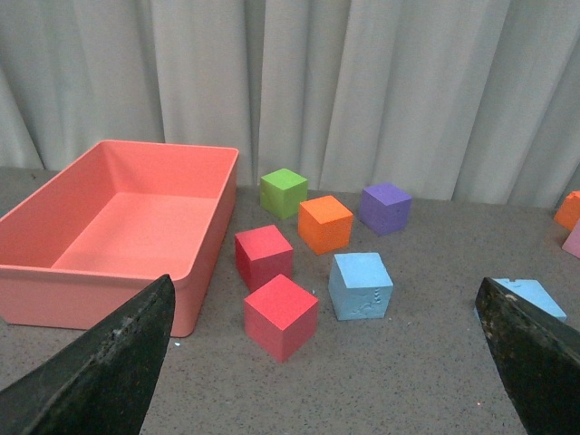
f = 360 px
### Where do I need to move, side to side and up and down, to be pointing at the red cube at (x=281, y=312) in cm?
1.8 left; 20.6 down

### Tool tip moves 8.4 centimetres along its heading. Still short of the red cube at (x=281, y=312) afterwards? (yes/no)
yes

